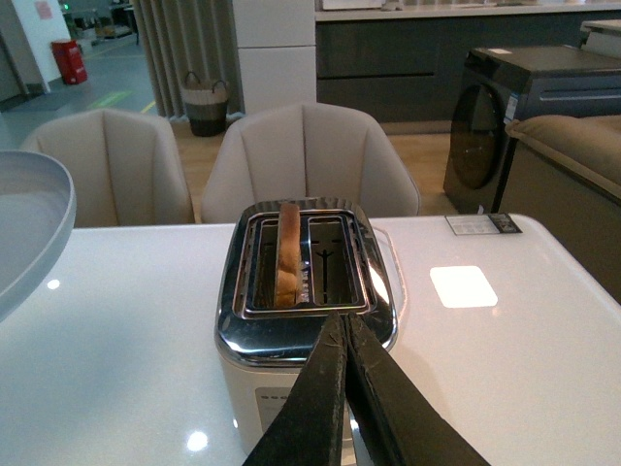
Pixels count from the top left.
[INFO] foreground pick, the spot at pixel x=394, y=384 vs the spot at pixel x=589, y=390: The spot at pixel x=394, y=384.
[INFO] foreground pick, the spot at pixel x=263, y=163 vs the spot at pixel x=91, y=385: The spot at pixel x=91, y=385.
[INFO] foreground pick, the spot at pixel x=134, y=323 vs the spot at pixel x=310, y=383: The spot at pixel x=310, y=383.
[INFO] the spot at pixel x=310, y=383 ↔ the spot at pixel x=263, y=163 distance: 86.5 cm.
